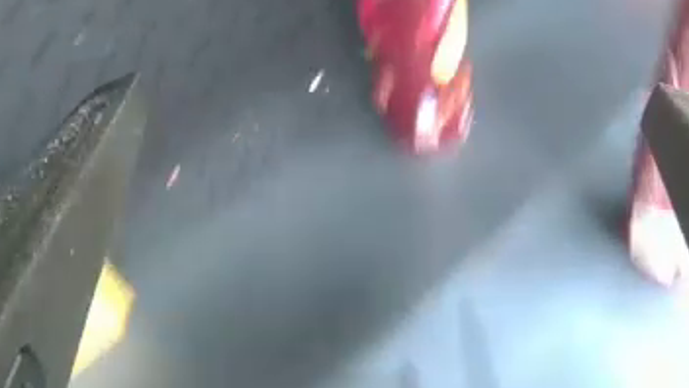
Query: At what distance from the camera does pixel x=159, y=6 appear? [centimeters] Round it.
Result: It's roughly 36 cm from the lens.
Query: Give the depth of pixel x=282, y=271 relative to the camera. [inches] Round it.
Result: 16 in.
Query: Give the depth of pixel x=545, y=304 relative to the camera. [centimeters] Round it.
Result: It's about 36 cm away.
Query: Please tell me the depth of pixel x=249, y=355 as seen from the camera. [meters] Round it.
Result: I'd estimate 0.37 m.
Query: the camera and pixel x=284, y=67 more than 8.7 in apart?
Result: yes
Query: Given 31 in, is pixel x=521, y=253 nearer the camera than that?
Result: yes
